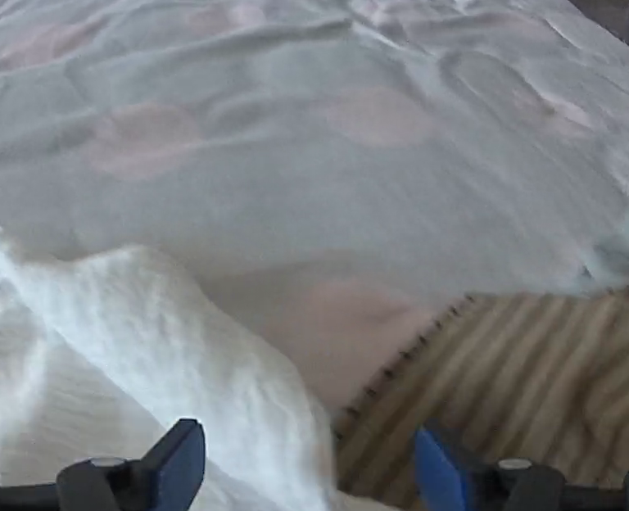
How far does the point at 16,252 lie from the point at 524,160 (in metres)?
0.292

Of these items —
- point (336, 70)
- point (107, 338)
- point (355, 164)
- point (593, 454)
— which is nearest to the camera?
point (593, 454)

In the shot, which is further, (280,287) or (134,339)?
(280,287)

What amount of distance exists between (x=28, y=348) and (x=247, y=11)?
0.345 metres

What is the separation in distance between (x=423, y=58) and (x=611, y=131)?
152 mm

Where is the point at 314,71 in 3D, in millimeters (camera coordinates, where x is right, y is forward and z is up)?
(0, 406, 126)

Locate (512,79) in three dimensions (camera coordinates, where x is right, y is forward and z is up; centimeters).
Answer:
(15.2, 44.0, 13.7)

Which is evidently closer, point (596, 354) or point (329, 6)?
point (596, 354)

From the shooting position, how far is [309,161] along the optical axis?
1.101ft

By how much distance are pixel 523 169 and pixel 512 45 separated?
0.193 meters

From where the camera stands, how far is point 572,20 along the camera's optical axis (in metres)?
0.574

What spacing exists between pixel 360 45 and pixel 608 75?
0.757ft

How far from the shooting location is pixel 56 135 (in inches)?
13.12

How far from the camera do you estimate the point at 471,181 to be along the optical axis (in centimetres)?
34.0

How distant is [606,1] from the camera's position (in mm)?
2341

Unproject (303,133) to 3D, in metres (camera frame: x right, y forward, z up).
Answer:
(-0.007, 0.353, 0.072)

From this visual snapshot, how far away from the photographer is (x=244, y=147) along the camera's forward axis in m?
0.337

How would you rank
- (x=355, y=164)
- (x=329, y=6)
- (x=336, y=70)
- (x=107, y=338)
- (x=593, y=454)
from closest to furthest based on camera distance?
(x=593, y=454) → (x=107, y=338) → (x=355, y=164) → (x=336, y=70) → (x=329, y=6)

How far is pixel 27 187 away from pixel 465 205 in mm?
237

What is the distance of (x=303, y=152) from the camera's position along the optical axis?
1.114ft

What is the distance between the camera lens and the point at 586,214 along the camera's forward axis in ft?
1.093

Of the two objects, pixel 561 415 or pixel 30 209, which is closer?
pixel 561 415

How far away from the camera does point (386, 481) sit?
0.200 m
